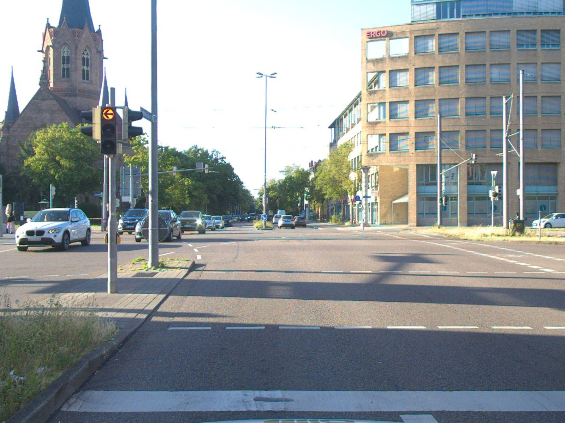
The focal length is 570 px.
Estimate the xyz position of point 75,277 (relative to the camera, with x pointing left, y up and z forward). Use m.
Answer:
(4.65, -1.43, 12.80)

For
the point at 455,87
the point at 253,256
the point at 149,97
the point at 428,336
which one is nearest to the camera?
the point at 428,336

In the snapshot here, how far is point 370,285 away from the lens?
37.0 ft

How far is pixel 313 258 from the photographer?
55.0ft

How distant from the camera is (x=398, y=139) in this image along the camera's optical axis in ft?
217

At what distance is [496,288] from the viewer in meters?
10.9

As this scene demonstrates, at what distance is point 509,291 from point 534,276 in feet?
8.51

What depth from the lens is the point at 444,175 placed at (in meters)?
65.2

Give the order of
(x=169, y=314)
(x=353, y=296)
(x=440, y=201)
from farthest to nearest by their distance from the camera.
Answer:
(x=440, y=201) > (x=353, y=296) > (x=169, y=314)

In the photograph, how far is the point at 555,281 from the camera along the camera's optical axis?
1201cm

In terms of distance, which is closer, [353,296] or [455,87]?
[353,296]

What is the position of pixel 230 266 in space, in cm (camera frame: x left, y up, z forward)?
(135, -136, 1474)

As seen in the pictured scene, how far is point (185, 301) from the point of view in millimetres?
9415

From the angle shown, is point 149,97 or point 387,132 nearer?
point 149,97

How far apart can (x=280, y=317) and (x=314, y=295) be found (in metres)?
2.04

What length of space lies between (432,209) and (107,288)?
58.5 metres

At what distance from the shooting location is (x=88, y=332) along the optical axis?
612cm

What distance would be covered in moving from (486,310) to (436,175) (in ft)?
193

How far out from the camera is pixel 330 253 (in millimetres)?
18321

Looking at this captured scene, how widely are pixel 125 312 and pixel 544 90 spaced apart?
65008mm

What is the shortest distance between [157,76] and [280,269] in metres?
5.49

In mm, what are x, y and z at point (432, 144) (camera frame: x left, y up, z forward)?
(-17043, 7302, 65053)

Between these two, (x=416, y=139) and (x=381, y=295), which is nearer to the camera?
(x=381, y=295)
